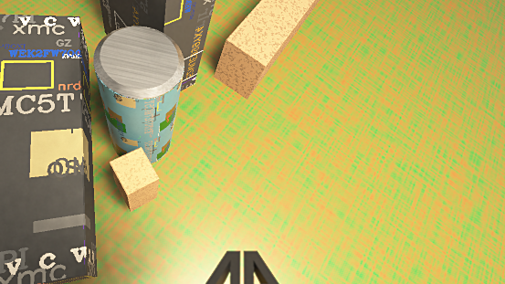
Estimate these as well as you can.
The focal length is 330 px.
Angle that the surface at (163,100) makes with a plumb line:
0°
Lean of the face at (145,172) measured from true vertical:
90°
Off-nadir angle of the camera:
28°
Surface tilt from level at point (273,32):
0°
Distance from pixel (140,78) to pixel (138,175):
79 millimeters
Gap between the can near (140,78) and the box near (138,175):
5 millimeters
